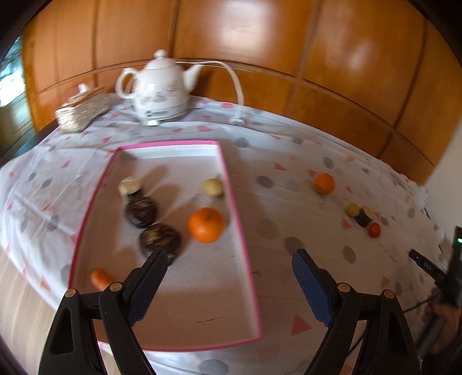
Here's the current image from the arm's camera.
The pale fruit is approximately 28mm in width.
Measured in 3D, the distance from the pink tray at pixel (241, 245) to the pale fruit at pixel (213, 187) is 94mm.
Going straight from the carrot at pixel (101, 278) to the orange at pixel (206, 225) covers 125mm.
